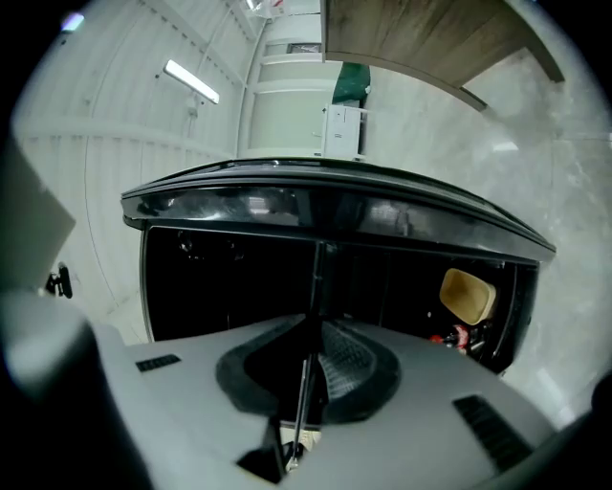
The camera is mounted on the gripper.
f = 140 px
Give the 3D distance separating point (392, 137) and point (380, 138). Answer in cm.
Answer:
That's roughly 41.5 centimeters.
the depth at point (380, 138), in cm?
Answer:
Around 156.6 centimeters.
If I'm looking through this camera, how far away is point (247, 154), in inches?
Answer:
Roughly 108.0 inches from the viewpoint.
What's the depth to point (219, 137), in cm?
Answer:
Roughly 220.0 centimeters from the viewpoint.
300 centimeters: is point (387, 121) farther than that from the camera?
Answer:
No.
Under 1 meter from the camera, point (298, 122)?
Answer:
No.
